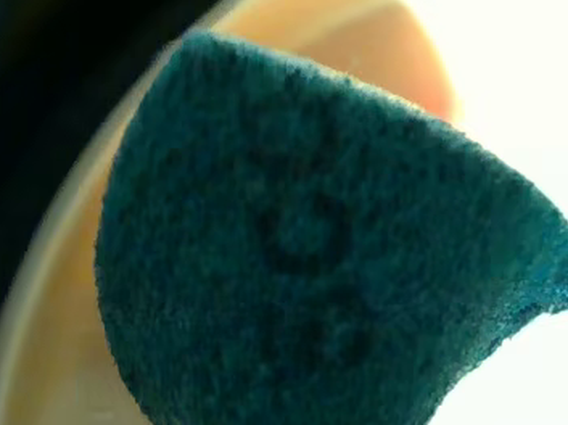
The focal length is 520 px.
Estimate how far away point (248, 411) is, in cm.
6.7
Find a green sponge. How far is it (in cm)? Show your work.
Pixel: (333, 251)
Endpoints: (128, 127), (431, 416)
Apparent size = √((431 − 128)² + (416 − 127)²) = 419 px
Physical size ≈ 5.5 cm
Distance = focal length × physical size / apparent size = 520 × 5.5 / 419 = 6.8 cm
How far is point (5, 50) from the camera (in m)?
0.074
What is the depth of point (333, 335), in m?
0.065
